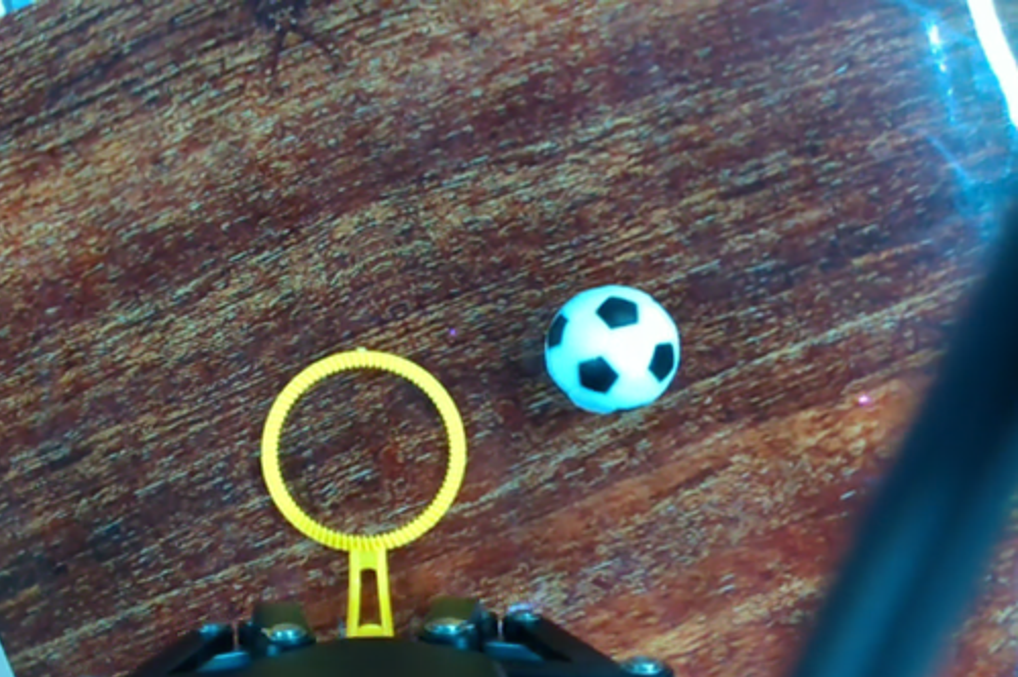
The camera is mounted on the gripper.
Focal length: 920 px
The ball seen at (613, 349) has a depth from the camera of 9.1 inches.
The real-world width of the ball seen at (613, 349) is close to 1.4 inches.
